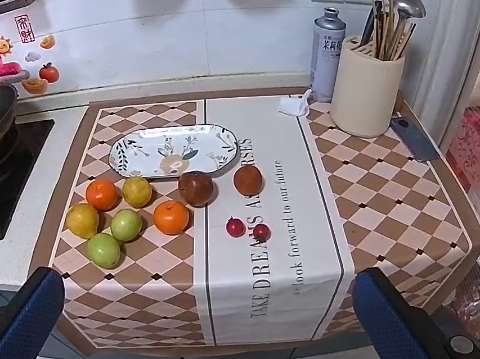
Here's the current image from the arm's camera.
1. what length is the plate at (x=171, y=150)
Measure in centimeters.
27.8 cm.
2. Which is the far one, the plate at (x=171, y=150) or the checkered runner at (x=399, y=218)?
The plate.
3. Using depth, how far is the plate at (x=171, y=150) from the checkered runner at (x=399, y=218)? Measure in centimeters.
49.5 cm.
